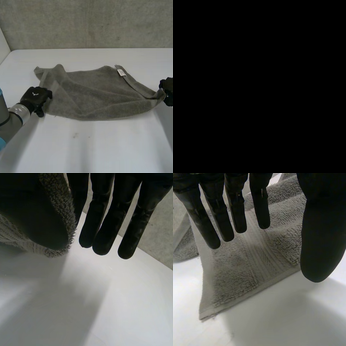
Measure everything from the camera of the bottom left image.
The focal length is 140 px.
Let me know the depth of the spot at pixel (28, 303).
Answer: 15.9 cm
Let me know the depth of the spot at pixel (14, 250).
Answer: 21.7 cm
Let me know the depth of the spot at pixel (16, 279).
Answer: 17.6 cm
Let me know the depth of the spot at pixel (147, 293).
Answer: 32.7 cm
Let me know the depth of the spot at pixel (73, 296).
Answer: 20.4 cm
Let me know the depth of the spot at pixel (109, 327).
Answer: 19.5 cm
